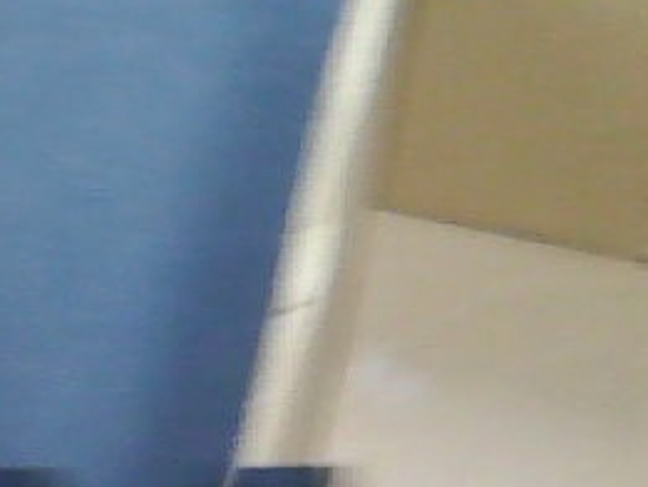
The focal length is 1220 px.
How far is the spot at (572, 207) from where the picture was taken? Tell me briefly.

About 45 cm from the camera.

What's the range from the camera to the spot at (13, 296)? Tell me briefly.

Looks like 46 cm.

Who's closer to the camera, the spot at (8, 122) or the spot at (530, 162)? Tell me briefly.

The nearer one is the spot at (530, 162).

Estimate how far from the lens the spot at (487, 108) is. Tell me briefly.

Roughly 41 cm.

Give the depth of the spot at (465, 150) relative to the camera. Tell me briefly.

I'd estimate 43 cm.

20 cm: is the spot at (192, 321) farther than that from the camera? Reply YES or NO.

YES

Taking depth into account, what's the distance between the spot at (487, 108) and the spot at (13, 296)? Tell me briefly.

~19 cm

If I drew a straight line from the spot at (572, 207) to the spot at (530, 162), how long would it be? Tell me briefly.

~3 cm

